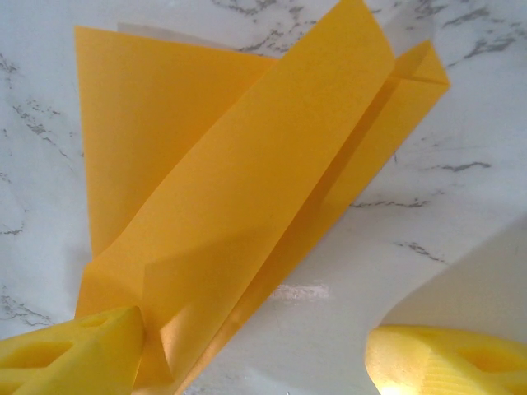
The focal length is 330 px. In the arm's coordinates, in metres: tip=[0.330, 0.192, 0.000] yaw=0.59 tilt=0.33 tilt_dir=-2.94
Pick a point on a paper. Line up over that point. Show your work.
Paper: at (231, 189)
Going straight down, the gripper lands at: (268, 317)
Offset right in the picture ≈ -0.007 m
Offset up in the picture ≈ 0.041 m
Picture right, in the arm's axes = (cos(yaw), sin(yaw)) = (cos(0.59), sin(0.59)) = (0.831, 0.556)
Picture up, in the arm's axes = (-sin(yaw), cos(yaw)) = (-0.556, 0.831)
Move = offset right × picture right + offset up × picture up = -0.007 × (0.831, 0.556) + 0.041 × (-0.556, 0.831) = (-0.029, 0.030) m
Goal = tip + move = (0.330, 0.192) + (-0.029, 0.030) = (0.301, 0.222) m
Distance to move = √((-0.029)² + 0.030²) = 0.042 m
Lined up already (within 0.02 m)? 0.042 ≥ 0.02, so no
